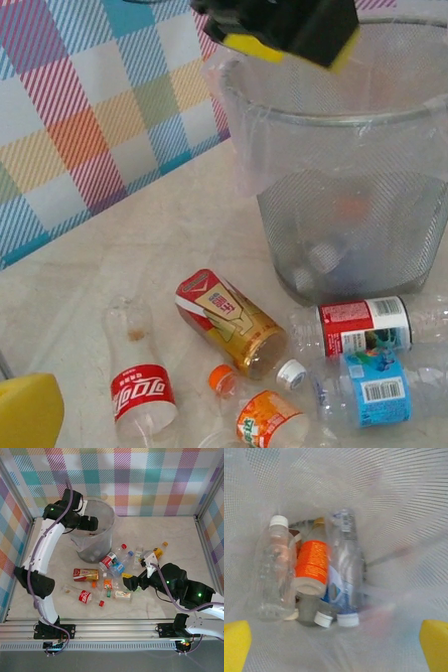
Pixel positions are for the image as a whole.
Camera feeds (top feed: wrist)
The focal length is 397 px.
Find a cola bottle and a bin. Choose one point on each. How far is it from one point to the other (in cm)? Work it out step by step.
Cola bottle: pixel (140, 390), depth ≈ 39.2 cm
Bin: pixel (366, 232), depth ≈ 38.7 cm
Gap in the image plane ≈ 27.4 cm
Depth gap = 39.2 - 38.7 = 0.5 cm
Distance = √(gap in the image plane² + depth gap²) = √(27.4² + 0.5²) = 27.4 cm
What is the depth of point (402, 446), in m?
0.377
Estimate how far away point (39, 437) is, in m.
0.085
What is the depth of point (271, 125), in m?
0.324
